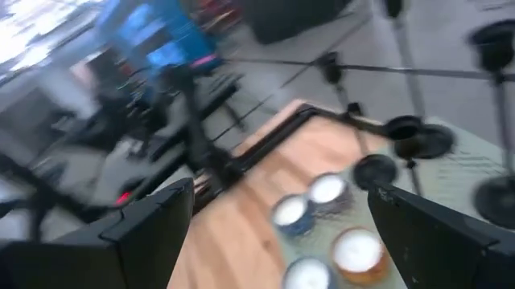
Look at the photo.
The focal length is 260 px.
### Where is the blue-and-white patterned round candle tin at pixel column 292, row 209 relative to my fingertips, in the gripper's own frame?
right: 4.0 cm, down: 17.3 cm, forward: 23.7 cm

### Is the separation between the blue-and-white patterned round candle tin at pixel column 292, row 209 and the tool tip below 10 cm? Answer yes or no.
no

